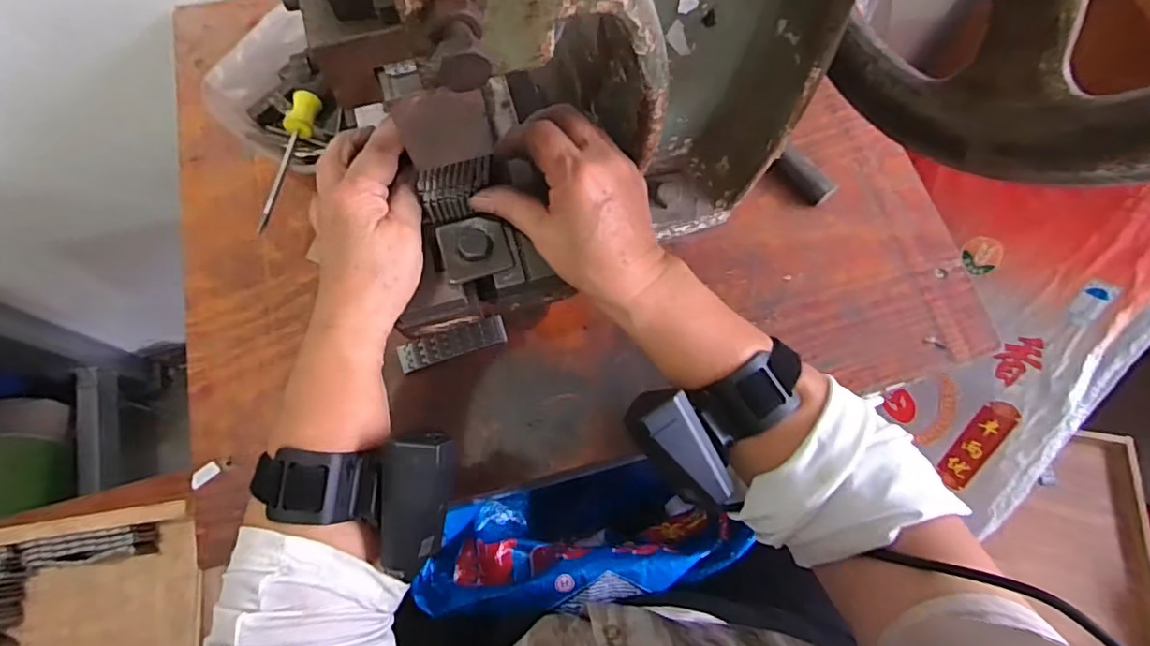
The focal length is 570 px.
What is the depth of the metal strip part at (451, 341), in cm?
42.6
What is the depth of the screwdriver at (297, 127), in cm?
43.1
